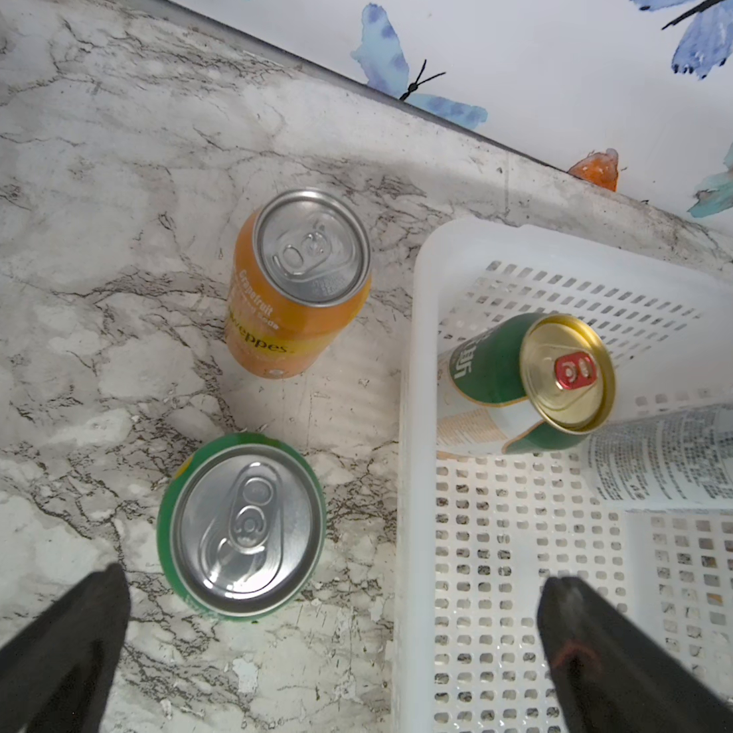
<question>alignment move for the orange can near [295, 281] (mm)? Reply in plain English.</question>
<answer>Move 15 mm to the left and 24 mm up to align with the orange can near [295, 281].</answer>
<question>From the wrist camera view, is the bright green can near [241, 524] on the gripper's left side? Return a boolean.</question>
<answer>true</answer>
<question>Robot, how far forward along the gripper's pointing direction is the orange can near [295, 281] from your fingertips (mm)? Reply in plain English.</question>
<answer>About 118 mm, forward only.</answer>
<question>How far does the arm still need to advance before the fingertips are even with the bright green can near [241, 524] (mm)? Reply in plain English.</question>
<answer>That'd be 53 mm.</answer>
